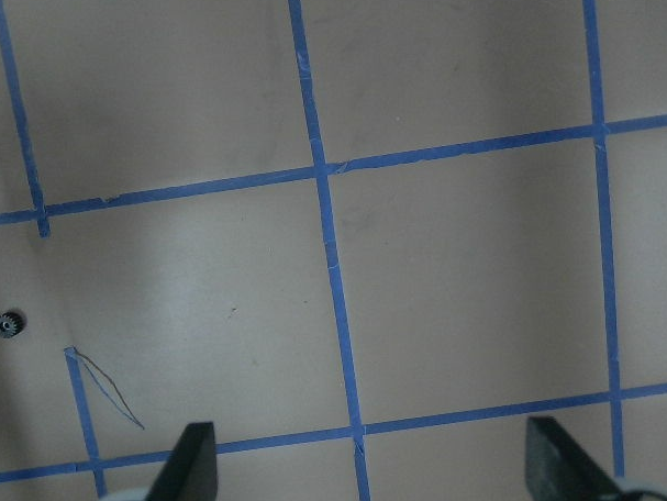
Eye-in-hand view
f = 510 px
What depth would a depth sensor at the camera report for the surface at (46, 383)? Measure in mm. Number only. 466
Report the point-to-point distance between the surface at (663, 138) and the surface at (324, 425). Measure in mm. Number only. 389
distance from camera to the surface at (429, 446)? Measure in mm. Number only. 477
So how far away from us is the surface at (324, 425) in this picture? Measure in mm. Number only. 474
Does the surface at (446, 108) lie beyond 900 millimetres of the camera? no
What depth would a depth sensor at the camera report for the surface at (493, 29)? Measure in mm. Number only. 420
